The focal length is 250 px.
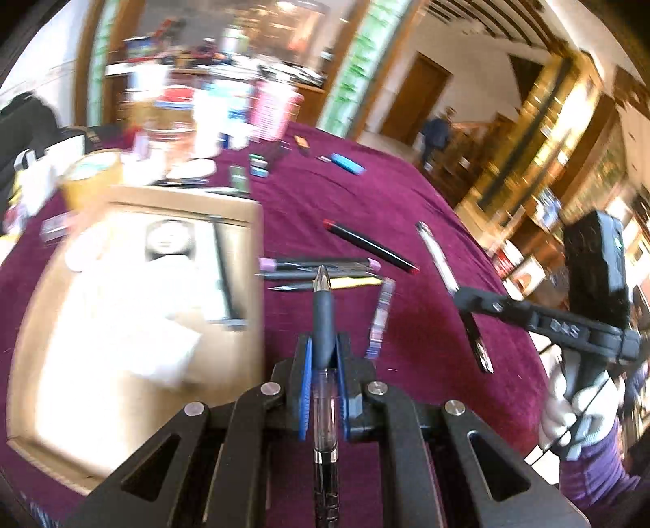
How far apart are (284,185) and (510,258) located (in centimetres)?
245.7

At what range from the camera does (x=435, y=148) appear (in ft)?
9.05

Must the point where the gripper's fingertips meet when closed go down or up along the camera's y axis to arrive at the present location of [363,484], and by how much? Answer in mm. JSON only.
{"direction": "down", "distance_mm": 136}

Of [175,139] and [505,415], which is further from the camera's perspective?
[175,139]

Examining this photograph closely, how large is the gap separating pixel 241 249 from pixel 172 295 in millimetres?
96

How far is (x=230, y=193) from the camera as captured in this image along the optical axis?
12.78 inches

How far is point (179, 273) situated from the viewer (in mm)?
199

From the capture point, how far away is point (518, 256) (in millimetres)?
1937

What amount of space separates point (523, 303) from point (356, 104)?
1.48m

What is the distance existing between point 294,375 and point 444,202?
0.70 meters

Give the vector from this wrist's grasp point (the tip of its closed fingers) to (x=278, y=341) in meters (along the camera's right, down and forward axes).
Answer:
(-0.039, 0.026, 0.084)

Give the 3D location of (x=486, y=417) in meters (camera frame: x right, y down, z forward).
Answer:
(0.200, 0.177, 0.220)

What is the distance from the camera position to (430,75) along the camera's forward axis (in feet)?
11.15

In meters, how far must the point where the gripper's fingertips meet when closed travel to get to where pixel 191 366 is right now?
0.12

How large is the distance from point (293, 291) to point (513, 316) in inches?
8.04

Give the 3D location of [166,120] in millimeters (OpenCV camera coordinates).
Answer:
(-214, -209, 243)

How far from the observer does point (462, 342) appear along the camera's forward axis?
0.29 metres

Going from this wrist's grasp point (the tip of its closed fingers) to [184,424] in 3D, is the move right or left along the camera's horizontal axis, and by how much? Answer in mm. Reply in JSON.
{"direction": "left", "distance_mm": 41}

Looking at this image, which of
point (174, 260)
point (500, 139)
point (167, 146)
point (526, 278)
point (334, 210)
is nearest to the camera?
point (174, 260)

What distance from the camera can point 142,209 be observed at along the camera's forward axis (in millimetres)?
240

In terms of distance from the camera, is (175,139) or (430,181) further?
(430,181)

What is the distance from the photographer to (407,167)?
0.75 meters

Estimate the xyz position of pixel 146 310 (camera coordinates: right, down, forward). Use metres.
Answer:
(-0.156, 0.032, 0.178)

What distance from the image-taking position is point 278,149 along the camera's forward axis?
468mm

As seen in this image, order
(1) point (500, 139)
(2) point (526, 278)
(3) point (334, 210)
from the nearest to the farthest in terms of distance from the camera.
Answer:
(3) point (334, 210)
(2) point (526, 278)
(1) point (500, 139)

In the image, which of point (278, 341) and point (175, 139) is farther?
point (175, 139)

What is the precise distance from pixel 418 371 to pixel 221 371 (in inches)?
7.73
